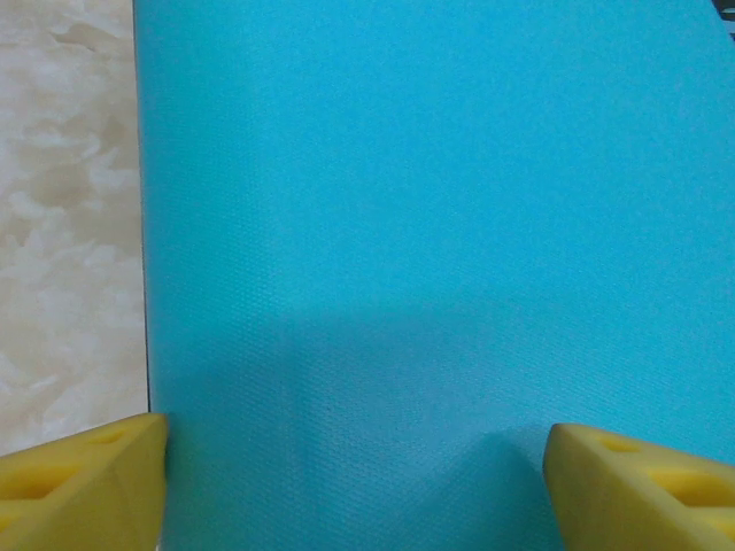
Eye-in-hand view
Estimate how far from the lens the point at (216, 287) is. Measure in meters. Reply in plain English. I'd estimate 0.099 m.
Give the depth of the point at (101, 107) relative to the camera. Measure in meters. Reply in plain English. 0.341 m from the camera.
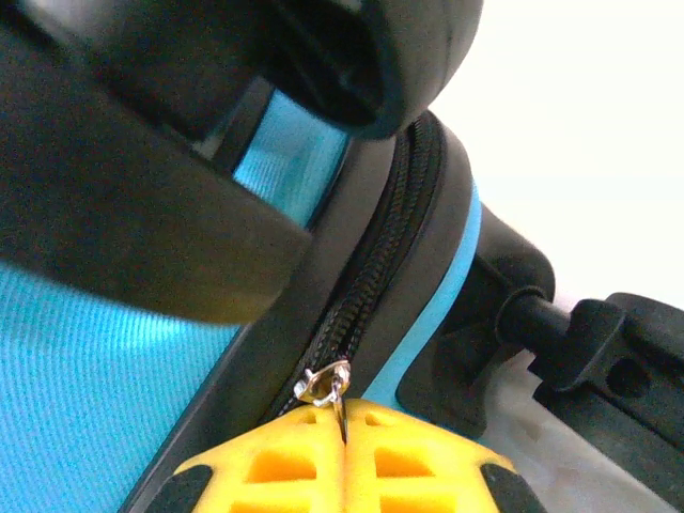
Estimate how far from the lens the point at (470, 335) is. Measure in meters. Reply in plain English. I'd estimate 0.145 m.
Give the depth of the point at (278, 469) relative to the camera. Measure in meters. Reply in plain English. 0.072 m from the camera.
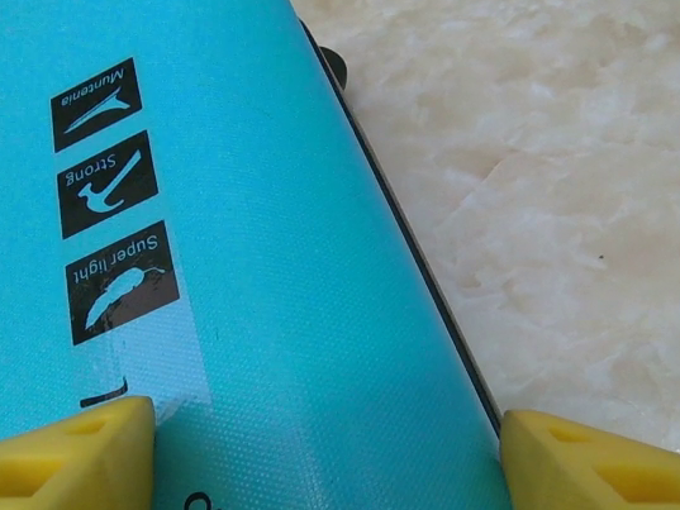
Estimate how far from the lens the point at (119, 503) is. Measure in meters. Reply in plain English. I'd estimate 0.078 m.
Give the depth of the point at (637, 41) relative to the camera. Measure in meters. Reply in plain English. 0.341 m from the camera.
